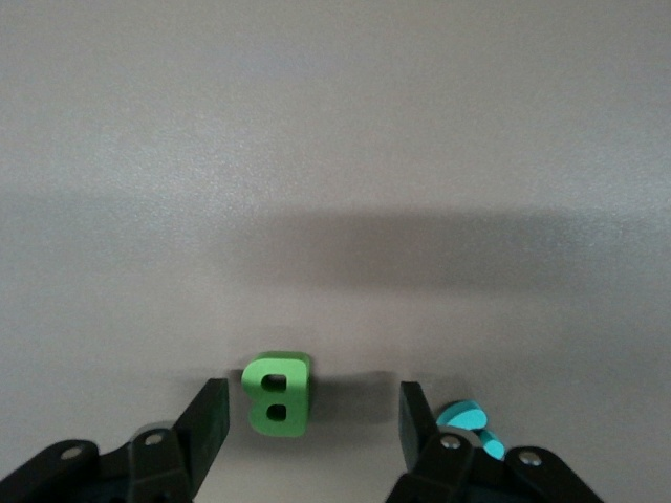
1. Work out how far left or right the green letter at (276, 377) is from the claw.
left 1.4 centimeters
